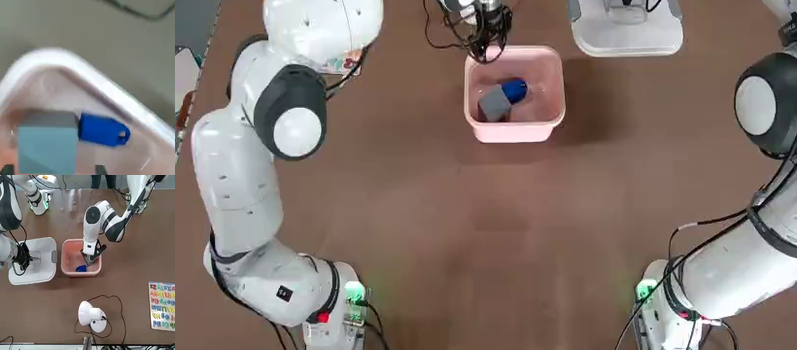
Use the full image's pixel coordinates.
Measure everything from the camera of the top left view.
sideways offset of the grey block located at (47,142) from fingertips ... Left by 20 millimetres
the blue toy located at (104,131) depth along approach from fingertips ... 187 millimetres
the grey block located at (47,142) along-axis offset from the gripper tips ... 122 millimetres
